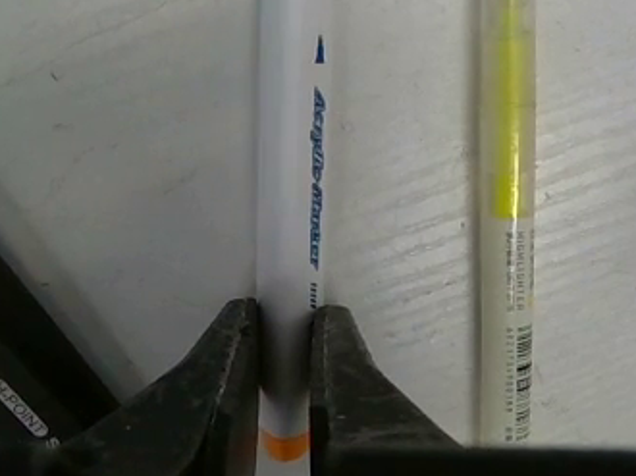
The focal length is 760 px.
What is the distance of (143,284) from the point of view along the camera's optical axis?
5.84 inches

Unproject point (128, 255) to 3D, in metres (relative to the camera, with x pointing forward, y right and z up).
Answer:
(0.147, -0.037, -0.003)

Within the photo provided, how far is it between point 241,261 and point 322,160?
0.086 ft

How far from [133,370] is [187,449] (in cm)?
8.0

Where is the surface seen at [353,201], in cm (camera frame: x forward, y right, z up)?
(14.5, 0.7, 0.7)

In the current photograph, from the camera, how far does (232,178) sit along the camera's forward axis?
14.4 centimetres

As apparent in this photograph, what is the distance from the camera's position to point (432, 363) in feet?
0.51

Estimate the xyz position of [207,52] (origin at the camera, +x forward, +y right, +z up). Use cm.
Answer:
(13.8, -2.0, 3.4)

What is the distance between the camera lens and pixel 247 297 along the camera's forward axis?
0.492 ft

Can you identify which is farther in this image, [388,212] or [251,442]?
[388,212]

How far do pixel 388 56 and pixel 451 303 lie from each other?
0.05 metres

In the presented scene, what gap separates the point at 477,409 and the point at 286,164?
66mm

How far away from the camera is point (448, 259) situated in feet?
0.49

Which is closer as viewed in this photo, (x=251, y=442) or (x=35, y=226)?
(x=251, y=442)

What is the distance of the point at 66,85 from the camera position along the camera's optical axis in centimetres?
13.8

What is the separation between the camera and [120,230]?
14.5 centimetres

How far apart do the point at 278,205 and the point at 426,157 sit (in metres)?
0.03

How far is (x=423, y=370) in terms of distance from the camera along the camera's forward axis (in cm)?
15.5

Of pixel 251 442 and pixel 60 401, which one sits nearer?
pixel 251 442

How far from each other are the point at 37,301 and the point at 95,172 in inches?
1.13

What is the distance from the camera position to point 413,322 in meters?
0.15
